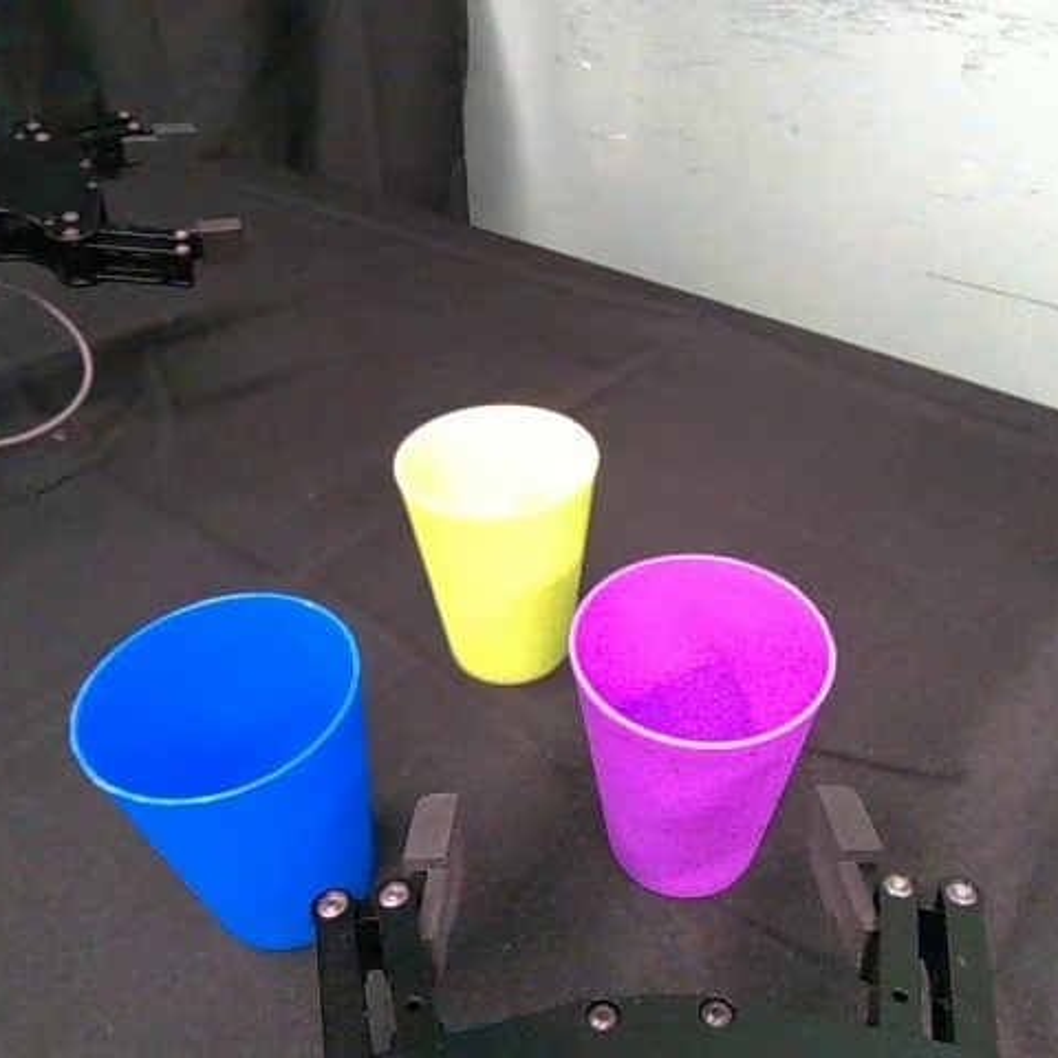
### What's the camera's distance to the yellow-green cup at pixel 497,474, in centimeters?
30.7

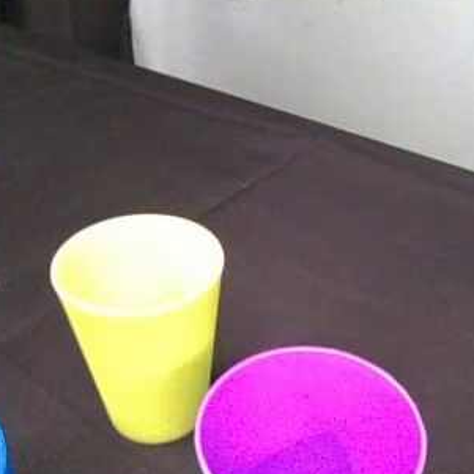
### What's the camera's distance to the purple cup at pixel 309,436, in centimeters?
21.7

